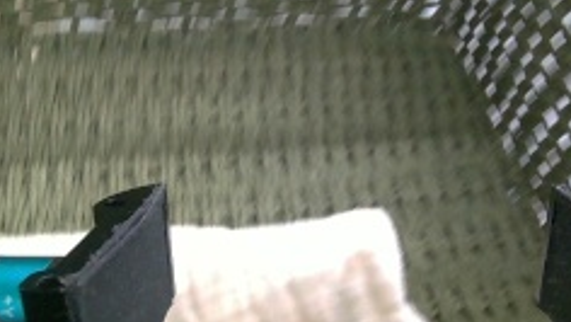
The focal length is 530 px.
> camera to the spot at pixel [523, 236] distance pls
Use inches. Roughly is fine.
8 in.
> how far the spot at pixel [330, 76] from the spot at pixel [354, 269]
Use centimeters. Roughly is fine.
approx 11 cm
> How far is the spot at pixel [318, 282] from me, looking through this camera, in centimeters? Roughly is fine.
About 19 cm.
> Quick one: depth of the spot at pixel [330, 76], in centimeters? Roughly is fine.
About 26 cm.
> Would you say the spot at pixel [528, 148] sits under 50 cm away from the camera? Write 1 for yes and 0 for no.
1
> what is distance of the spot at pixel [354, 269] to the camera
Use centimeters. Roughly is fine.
Its depth is about 20 cm.
